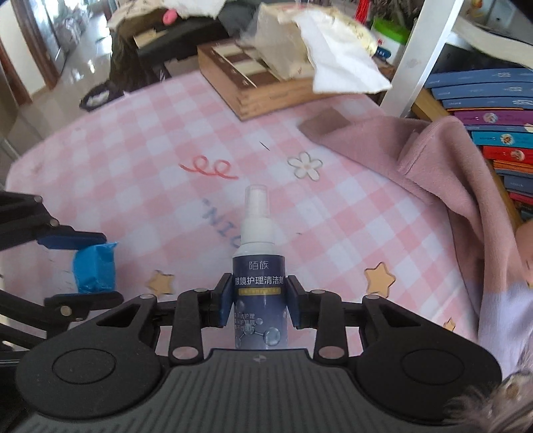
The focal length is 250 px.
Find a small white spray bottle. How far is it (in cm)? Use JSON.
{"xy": [258, 263], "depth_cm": 12.3}
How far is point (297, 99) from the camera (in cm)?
29.2
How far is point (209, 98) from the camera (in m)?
0.30
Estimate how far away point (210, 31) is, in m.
0.38
